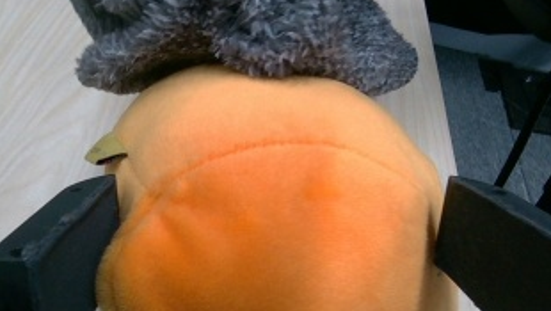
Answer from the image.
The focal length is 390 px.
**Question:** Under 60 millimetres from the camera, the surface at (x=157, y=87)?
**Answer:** No.

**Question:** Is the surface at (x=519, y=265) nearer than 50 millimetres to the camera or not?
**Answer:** No.

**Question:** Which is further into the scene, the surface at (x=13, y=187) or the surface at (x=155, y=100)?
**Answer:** surface at (x=13, y=187)

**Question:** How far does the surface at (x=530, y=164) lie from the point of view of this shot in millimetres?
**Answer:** 1153

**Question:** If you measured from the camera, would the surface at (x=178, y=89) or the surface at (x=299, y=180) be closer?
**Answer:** surface at (x=299, y=180)

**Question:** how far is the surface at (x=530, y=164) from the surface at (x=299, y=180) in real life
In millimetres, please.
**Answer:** 1289

